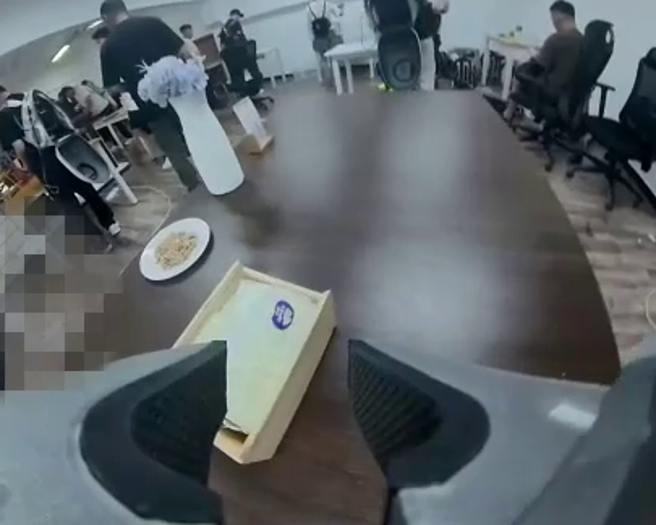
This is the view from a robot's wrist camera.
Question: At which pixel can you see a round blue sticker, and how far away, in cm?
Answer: x=281, y=315, 23 centimetres

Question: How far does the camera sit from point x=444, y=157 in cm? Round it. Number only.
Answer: 49

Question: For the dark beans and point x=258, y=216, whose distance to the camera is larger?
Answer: Not found

